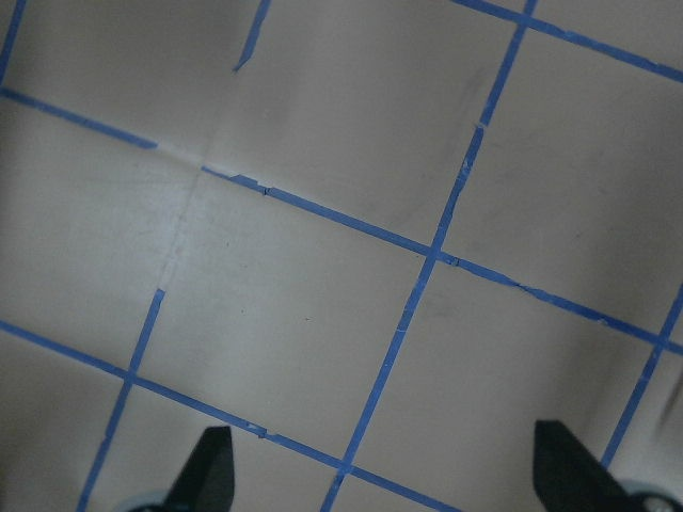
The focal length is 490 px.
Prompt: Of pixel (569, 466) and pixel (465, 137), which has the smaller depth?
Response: Pixel (569, 466).

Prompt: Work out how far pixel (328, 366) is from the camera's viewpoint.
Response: 50.6 cm.

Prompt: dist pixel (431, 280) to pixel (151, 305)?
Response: 29.2 cm.

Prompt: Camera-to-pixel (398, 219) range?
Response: 49.0 cm.

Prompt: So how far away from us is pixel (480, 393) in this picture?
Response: 49.5 cm.

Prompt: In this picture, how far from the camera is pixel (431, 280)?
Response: 49.2 cm.

